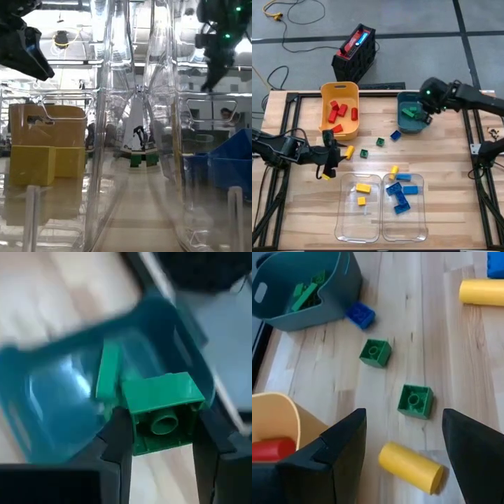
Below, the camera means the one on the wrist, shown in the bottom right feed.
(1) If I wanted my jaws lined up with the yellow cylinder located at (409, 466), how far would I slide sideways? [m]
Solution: Lining my fingers up with the yellow cylinder located at (409, 466) takes a sideways move of 0.013 metres right.
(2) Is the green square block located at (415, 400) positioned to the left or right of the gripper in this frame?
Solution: Relative to my fingers, the green square block located at (415, 400) is on my right.
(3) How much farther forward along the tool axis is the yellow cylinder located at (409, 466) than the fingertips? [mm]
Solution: The along-axis distance from the fingertips to the yellow cylinder located at (409, 466) works out to 82 millimetres.
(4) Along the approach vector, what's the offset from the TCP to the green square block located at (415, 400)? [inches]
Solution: Measured along the approach axis, the fingertips are short of the green square block located at (415, 400) by 5.6 inches.
